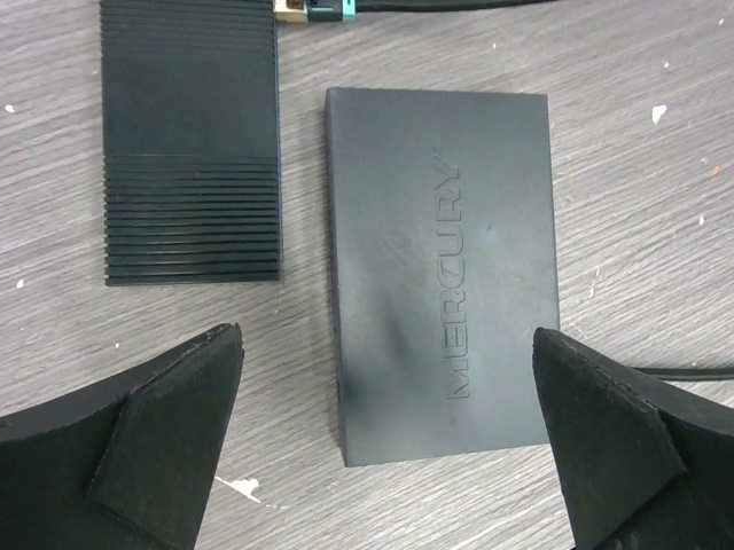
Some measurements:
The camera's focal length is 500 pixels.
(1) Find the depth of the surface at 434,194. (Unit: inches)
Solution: 8.3 inches
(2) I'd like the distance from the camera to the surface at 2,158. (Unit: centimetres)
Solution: 21.1 centimetres
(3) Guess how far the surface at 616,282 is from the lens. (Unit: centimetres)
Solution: 24.9 centimetres
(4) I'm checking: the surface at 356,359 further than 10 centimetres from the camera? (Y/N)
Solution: Y
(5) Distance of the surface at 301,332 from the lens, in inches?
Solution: 8.9 inches
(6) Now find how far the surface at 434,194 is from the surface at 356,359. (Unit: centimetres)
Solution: 7.7 centimetres
